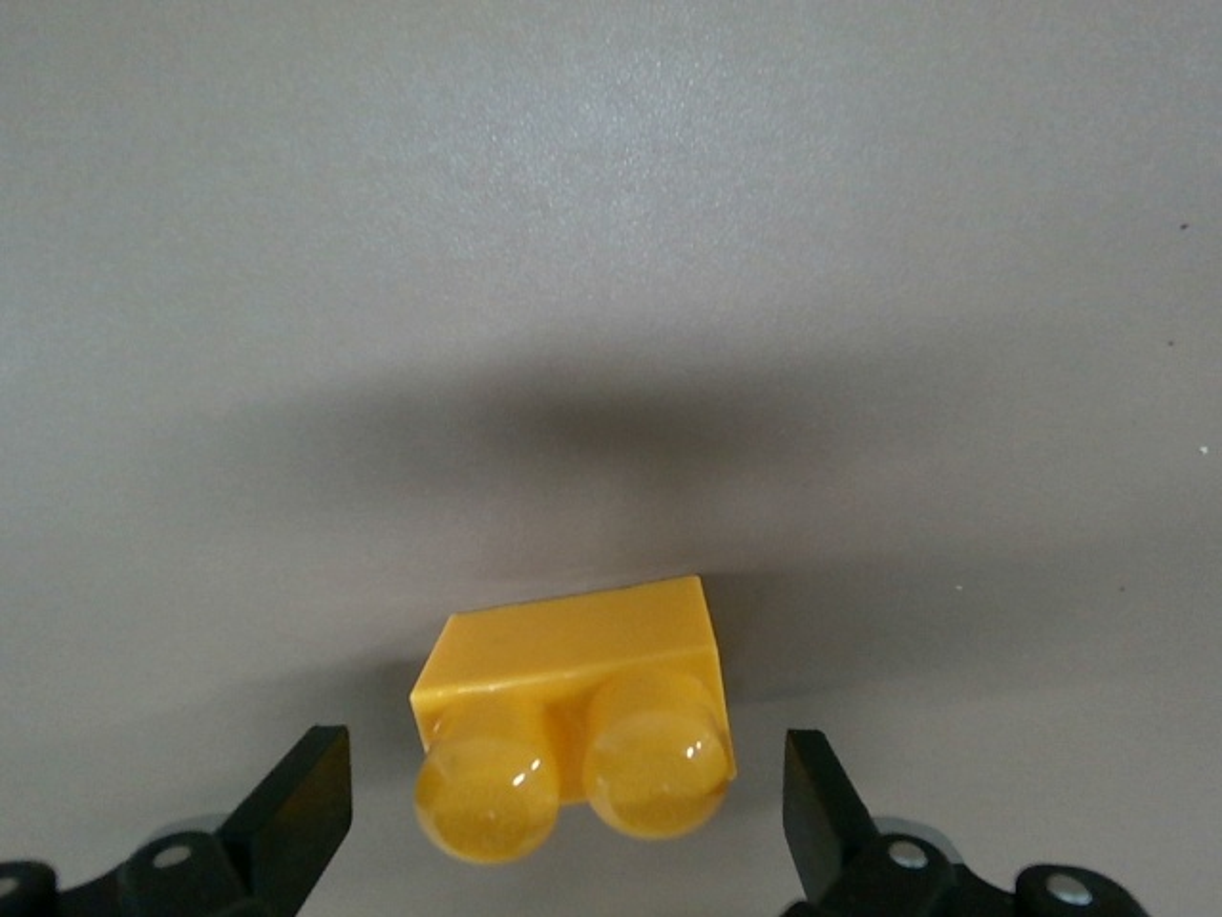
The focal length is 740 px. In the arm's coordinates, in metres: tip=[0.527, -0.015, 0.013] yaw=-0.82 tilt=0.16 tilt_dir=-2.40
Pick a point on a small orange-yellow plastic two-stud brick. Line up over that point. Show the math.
Small orange-yellow plastic two-stud brick: at (579, 698)
Going straight down, the gripper lands at: (570, 746)
Offset right in the image ≈ 0.003 m
Offset up in the image ≈ 0.018 m
Image right, in the arm's axes = (cos(yaw), sin(yaw)) = (cos(-0.82), sin(-0.82)) = (0.682, -0.731)
Image up, in the arm's axes = (-sin(yaw), cos(yaw)) = (0.731, 0.682)
Move = offset right × image right + offset up × image up = 0.003 × (0.682, -0.731) + 0.018 × (0.731, 0.682) = (0.015, 0.010) m
Target = tip + move = (0.527, -0.015) + (0.015, 0.010) = (0.542, -0.005) m
Distance to move = √(0.015² + 0.010²) = 0.018 m
Lined up to begin with (within 0.02 m)? 0.018 < 0.02, so yes
